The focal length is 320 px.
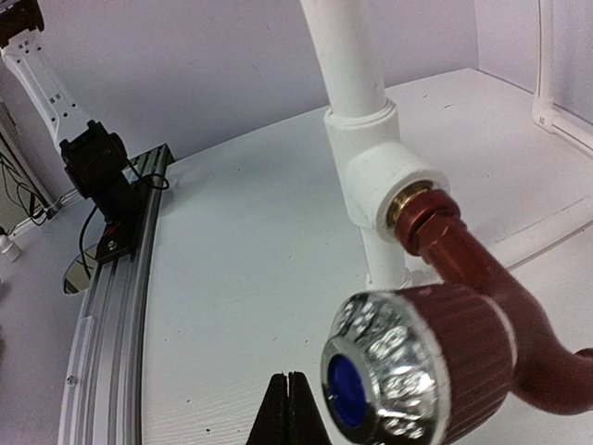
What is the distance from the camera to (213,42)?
19.87 inches

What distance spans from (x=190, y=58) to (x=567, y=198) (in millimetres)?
621

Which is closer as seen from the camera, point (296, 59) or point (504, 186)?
point (504, 186)

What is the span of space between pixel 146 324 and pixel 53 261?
29.0 cm

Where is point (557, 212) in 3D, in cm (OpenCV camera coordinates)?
(29.2, -1.1, 26.4)

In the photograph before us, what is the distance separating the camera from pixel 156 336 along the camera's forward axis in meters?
0.295

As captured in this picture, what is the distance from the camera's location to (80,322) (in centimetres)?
31.9

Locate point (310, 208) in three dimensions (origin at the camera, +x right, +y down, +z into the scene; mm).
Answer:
(25, -18, 382)

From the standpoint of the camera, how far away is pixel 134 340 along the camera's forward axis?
0.293 m

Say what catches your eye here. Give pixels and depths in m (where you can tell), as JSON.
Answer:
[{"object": "rail", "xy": [111, 315], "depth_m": 0.318}, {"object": "copper tap", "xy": [463, 362]}]

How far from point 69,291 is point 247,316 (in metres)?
0.284

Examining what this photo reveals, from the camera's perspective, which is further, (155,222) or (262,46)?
(262,46)

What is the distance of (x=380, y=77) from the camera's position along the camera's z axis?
0.118 m

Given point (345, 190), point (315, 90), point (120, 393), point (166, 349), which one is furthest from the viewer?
point (315, 90)

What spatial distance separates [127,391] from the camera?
242mm

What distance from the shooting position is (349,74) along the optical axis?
11.2 centimetres

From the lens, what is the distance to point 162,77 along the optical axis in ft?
1.715

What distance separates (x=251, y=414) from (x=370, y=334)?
0.207m
